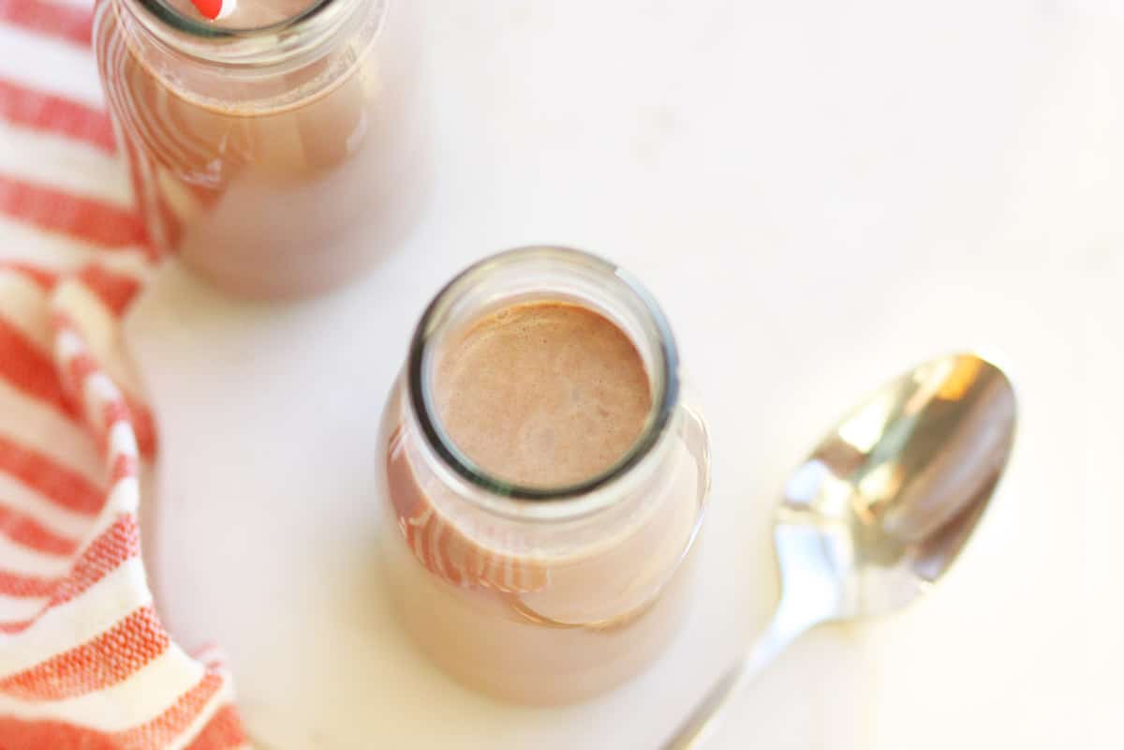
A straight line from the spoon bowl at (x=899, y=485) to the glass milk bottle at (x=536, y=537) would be 0.111 metres long.
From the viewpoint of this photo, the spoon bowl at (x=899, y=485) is 0.474 metres away.
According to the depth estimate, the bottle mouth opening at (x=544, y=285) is 0.417 metres from the camera.
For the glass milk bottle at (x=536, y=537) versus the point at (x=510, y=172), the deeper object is the point at (x=510, y=172).
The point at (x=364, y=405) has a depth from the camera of 0.476 metres.
